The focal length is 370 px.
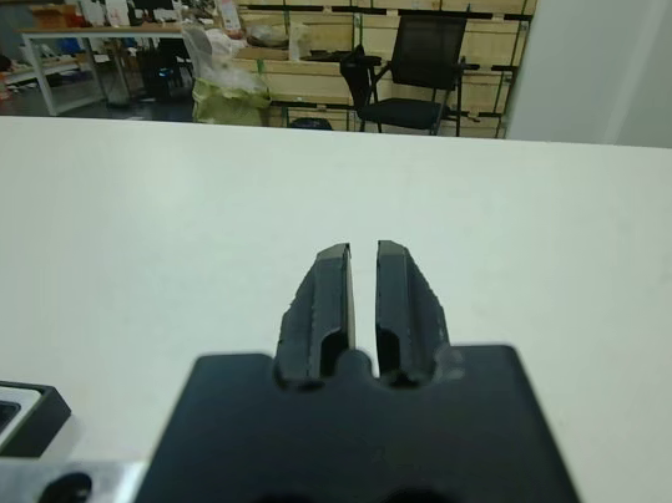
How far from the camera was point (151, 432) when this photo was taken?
0.606 feet

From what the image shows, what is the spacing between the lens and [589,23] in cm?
193.0

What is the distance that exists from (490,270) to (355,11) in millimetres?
2633

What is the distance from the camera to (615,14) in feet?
6.141

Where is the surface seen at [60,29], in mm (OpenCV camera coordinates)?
(-2017, -1631, 2877)

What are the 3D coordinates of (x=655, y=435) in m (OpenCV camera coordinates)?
(0.163, 0.094, 0.171)

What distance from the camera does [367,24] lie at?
236.5 centimetres

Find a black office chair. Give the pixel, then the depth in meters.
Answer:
(418, 72), 2.174 meters

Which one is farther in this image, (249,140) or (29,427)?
(249,140)

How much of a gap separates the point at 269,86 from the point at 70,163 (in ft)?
7.215

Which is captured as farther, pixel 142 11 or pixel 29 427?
pixel 142 11

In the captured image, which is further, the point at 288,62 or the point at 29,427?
the point at 288,62

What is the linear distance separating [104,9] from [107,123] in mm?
3220

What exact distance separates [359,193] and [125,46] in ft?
13.335

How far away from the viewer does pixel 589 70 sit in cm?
202.8

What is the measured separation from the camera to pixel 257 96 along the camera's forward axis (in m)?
2.300

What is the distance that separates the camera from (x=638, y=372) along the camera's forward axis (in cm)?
20.4

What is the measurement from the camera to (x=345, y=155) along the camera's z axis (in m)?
0.524
